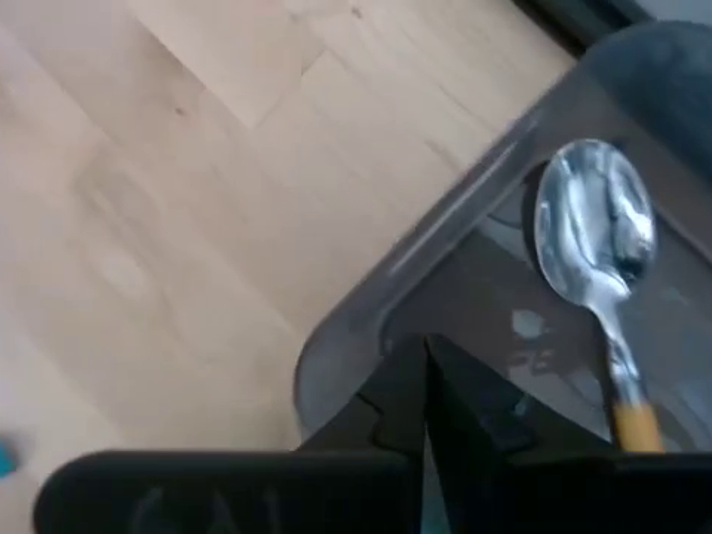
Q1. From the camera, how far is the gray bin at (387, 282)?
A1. 7.8 inches

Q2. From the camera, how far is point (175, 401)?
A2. 8.6 inches

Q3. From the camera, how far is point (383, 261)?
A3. 7.9 inches

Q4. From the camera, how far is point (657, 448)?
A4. 6.6 inches

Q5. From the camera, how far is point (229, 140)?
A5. 8.4 inches

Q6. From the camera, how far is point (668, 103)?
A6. 6.6 inches

